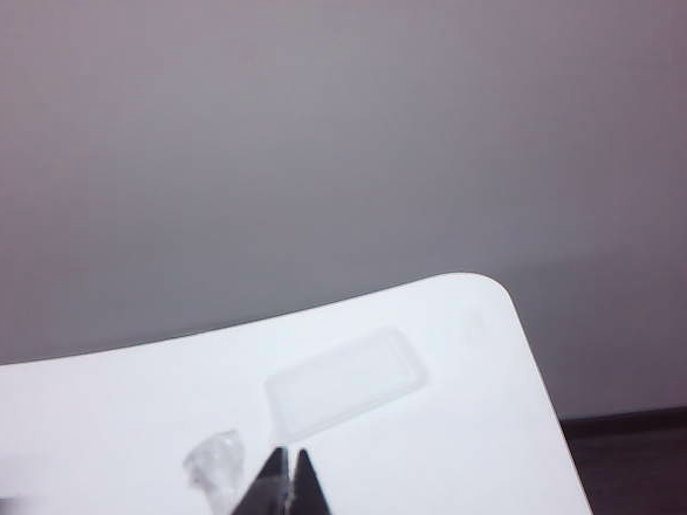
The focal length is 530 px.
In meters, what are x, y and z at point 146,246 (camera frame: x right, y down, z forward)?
(-0.318, -0.018, 0.861)

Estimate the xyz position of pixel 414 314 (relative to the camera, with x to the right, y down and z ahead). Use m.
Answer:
(0.062, 0.049, 0.461)

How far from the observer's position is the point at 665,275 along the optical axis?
33.95 inches

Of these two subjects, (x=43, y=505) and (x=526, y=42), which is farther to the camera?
(x=526, y=42)

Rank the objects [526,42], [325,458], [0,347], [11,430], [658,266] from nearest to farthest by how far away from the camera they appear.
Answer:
[325,458] < [11,430] < [526,42] < [658,266] < [0,347]

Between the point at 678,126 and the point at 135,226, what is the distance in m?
0.800

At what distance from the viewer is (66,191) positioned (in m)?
0.811

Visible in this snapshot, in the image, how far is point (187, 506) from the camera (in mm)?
357

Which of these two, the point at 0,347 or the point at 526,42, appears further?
the point at 0,347

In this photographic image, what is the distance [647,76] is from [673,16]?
2.89 inches

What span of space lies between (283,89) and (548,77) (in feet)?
1.136

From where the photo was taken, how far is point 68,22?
674 millimetres

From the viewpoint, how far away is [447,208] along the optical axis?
80.5cm

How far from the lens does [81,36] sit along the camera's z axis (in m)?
0.683

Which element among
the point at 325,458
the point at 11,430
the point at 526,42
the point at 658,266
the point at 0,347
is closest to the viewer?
the point at 325,458

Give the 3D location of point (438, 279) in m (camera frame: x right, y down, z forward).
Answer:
(0.088, 0.020, 0.493)

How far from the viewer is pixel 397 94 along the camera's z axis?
2.334ft

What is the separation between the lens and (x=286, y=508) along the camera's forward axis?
0.080 metres

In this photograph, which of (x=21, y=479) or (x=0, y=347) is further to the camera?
(x=0, y=347)

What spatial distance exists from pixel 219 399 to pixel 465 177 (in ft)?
1.635

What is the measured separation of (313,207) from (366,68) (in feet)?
0.725

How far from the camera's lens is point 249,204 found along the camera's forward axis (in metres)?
0.811
